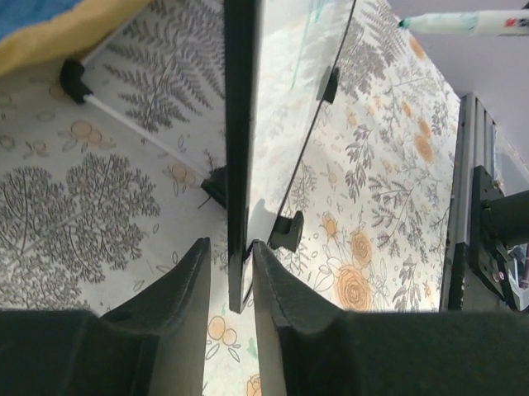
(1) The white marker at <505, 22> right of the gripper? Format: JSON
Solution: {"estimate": true}
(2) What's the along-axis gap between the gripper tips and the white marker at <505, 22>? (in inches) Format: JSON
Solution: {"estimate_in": 2.8}
